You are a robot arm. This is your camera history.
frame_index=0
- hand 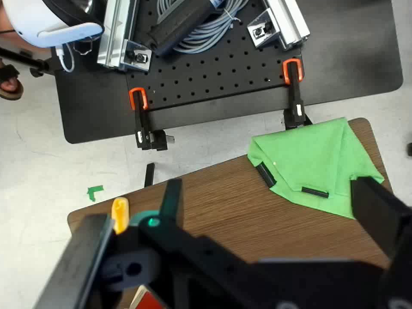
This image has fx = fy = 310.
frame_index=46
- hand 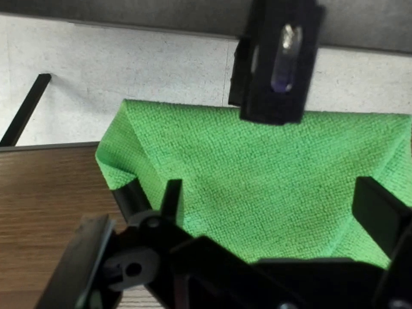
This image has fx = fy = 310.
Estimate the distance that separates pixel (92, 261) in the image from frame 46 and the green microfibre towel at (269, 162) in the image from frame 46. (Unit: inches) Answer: 4.8
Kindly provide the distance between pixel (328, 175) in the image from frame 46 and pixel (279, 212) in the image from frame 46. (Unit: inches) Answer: 1.5
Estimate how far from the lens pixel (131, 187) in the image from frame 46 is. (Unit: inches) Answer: 8.0
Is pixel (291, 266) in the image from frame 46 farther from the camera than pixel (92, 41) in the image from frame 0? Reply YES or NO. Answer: NO
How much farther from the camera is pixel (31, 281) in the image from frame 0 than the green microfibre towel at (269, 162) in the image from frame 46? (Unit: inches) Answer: 52.0
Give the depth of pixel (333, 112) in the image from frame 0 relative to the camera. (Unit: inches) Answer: 48.1
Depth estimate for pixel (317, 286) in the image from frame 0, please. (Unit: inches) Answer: 3.3
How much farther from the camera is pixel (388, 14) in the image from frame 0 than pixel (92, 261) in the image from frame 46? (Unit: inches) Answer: 16.7
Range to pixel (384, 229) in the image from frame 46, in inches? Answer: 5.1
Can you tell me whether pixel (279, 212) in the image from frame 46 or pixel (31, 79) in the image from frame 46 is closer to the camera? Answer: pixel (279, 212) in the image from frame 46
